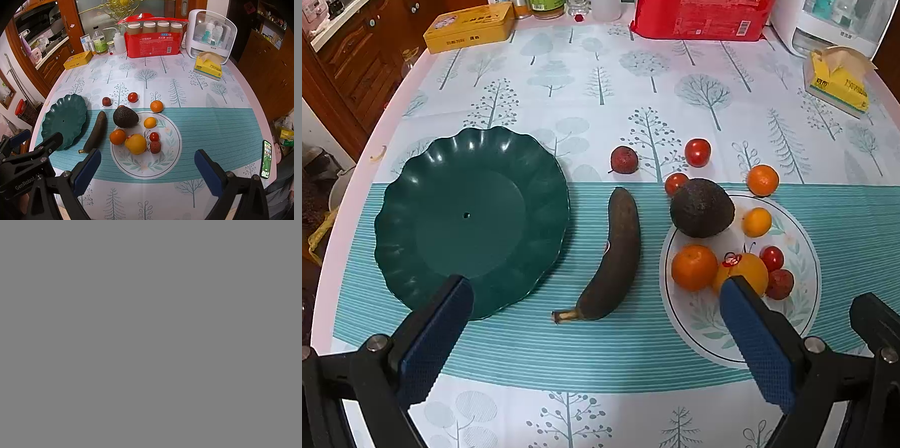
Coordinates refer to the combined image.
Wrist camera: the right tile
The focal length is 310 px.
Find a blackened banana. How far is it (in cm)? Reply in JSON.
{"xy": [612, 257], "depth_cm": 27.6}
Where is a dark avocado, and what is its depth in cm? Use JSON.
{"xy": [702, 208], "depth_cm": 27.6}
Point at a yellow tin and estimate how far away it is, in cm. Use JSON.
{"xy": [470, 26], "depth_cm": 49.6}
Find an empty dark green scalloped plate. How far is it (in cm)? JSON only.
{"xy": [472, 219], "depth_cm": 32.4}
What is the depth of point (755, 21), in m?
0.472
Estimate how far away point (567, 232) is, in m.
0.322
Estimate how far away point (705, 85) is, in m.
0.442
